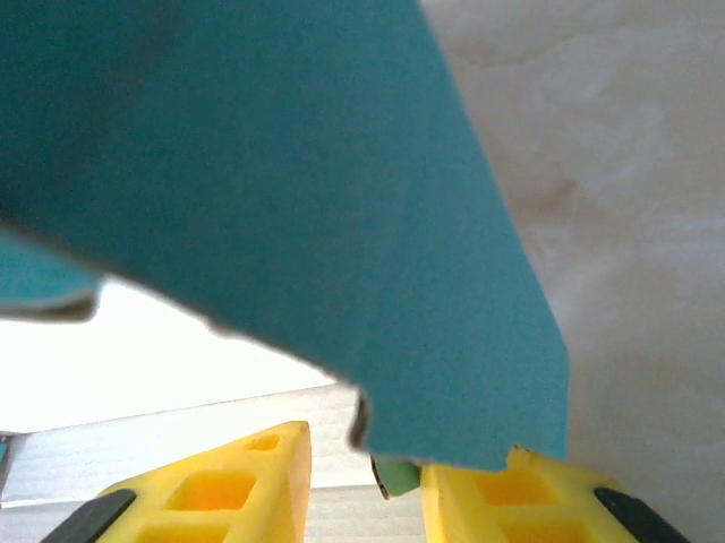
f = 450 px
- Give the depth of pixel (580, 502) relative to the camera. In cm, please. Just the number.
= 6.0
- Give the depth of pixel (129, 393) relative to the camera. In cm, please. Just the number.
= 16.6
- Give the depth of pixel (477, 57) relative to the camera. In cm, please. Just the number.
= 14.0
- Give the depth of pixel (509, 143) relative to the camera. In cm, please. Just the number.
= 12.7
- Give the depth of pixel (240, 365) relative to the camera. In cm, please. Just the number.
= 14.6
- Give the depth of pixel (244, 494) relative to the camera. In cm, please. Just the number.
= 7.1
